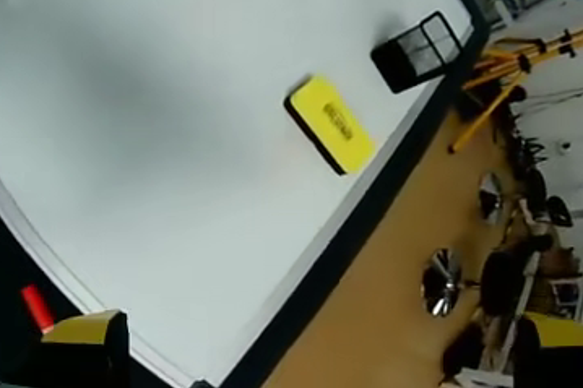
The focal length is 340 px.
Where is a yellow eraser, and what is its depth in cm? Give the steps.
Pixel: (315, 106)
Opposite edges: (300, 86), (363, 165)
Apparent size = √((363 - 300)² + (165 - 86)²) = 101 px
Actual size ≈ 11.1 cm
Distance = focal length · actual size / apparent size = 340 · 11.1 / 101 = 37.4 cm
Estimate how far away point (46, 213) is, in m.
0.208
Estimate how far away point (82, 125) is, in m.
0.237
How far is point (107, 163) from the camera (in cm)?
24.7
